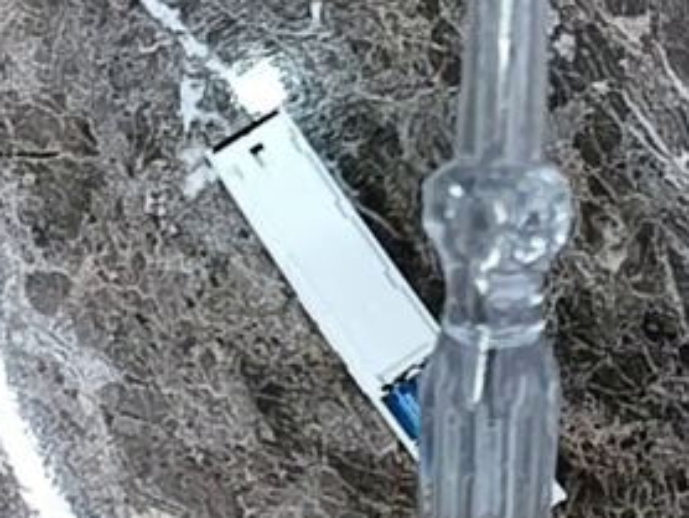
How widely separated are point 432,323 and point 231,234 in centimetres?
7.6

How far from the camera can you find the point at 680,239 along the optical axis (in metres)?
0.277

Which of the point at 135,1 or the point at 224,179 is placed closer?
the point at 224,179

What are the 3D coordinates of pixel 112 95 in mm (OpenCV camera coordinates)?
(-84, -57, 294)

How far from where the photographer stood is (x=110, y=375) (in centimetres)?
27.3

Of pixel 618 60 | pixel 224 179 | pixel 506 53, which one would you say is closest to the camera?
pixel 506 53

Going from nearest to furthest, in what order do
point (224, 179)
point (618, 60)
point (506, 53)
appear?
point (506, 53) < point (224, 179) < point (618, 60)

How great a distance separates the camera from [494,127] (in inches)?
2.86

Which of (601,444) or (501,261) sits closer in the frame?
(501,261)

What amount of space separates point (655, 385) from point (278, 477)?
126 mm

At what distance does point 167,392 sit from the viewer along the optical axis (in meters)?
0.271

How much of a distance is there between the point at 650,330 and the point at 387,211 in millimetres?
97

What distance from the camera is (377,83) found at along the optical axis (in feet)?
0.959

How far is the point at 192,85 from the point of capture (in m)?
0.294

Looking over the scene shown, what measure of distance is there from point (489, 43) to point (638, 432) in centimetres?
22.2

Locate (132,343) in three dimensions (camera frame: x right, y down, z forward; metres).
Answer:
(-0.070, 0.028, 0.275)

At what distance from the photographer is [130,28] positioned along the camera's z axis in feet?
0.985

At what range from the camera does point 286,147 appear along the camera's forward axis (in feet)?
0.864

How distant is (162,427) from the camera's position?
0.881ft

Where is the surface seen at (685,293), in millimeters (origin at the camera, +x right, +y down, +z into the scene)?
(115, 13, 273)

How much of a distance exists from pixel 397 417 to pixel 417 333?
0.084 feet

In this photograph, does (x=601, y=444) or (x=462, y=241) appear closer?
(x=462, y=241)
